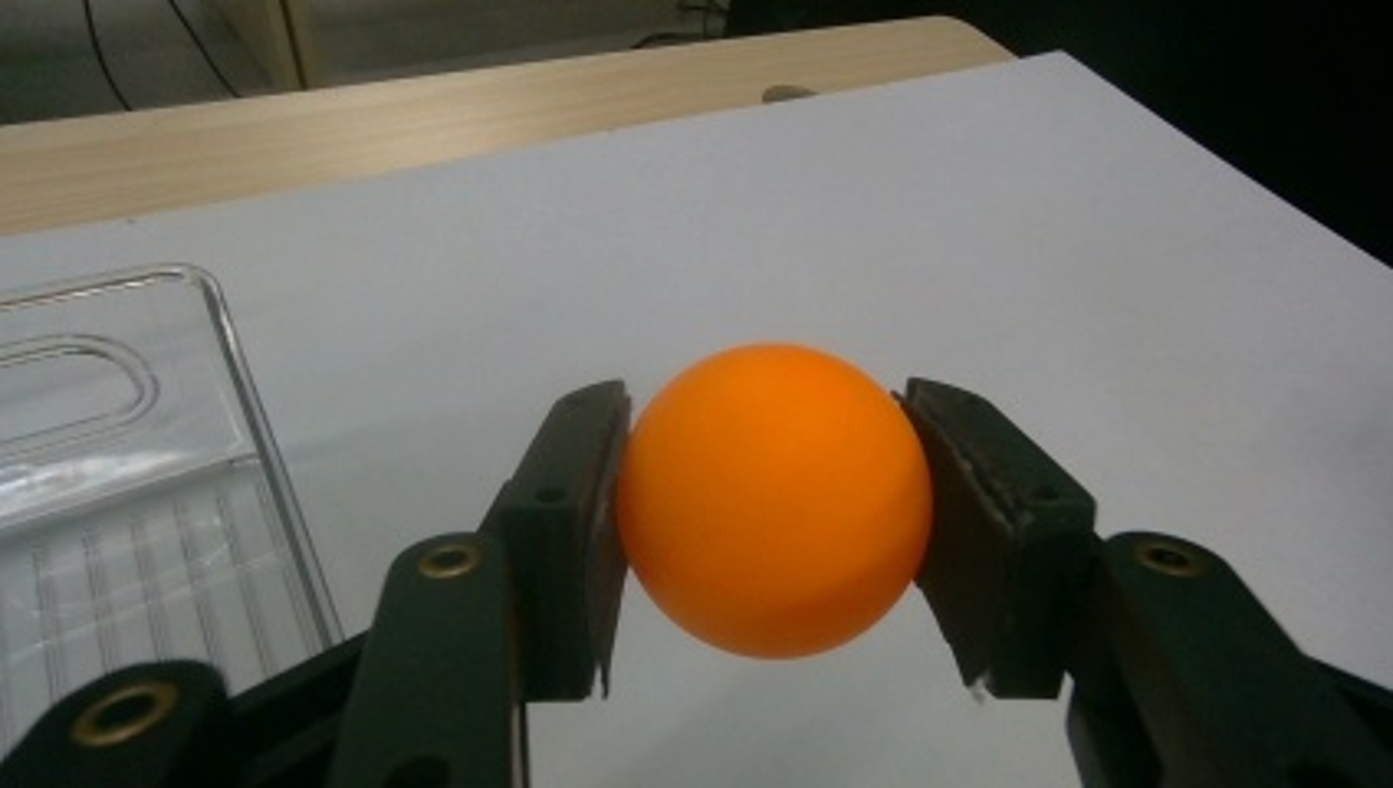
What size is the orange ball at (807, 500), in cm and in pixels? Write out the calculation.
Real size ≈ 3.4 cm
Edges: (619, 500), (931, 500)
Size in the image = 931 - 619 = 312 px
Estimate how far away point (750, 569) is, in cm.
6.9
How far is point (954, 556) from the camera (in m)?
0.08
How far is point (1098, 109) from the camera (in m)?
0.49
